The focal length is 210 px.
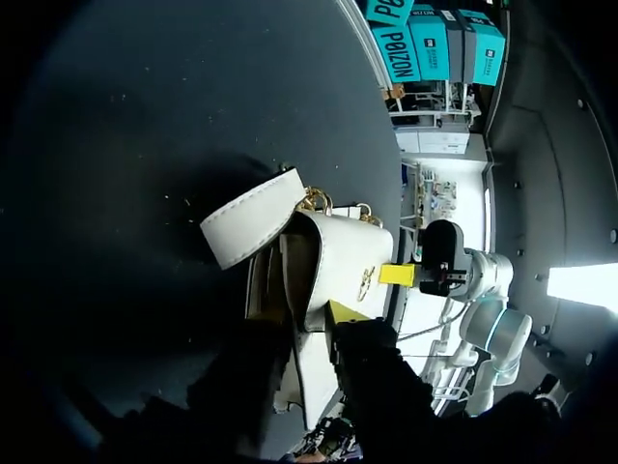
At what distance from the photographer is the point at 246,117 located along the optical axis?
9.1cm

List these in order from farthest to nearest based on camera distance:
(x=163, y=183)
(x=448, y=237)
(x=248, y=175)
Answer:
(x=448, y=237) → (x=248, y=175) → (x=163, y=183)

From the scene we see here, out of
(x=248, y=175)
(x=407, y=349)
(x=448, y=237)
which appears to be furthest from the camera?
(x=407, y=349)

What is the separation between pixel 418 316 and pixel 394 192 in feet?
14.918

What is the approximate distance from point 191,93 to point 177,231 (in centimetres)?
5.9

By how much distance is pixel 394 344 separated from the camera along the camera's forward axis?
0.233ft

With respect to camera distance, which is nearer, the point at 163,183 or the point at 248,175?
the point at 163,183

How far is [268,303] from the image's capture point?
0.102m

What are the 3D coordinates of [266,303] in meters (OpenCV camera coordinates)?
(-0.023, 0.039, 0.102)

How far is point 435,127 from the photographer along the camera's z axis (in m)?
3.026

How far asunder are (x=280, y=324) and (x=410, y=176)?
16.475ft

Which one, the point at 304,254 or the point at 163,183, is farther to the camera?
the point at 304,254

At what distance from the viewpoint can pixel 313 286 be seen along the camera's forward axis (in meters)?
0.104

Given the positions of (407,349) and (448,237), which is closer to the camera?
(448,237)

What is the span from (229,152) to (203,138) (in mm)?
15

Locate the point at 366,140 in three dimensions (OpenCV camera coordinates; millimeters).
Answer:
(85, -131, 273)

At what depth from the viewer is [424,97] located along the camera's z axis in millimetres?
2530

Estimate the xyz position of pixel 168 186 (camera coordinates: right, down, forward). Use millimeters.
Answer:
(-52, -16, 62)

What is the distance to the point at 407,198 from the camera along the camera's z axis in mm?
4321

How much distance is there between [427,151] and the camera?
151.05 inches

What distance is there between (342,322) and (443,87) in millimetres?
3714

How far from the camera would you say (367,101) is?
0.283m
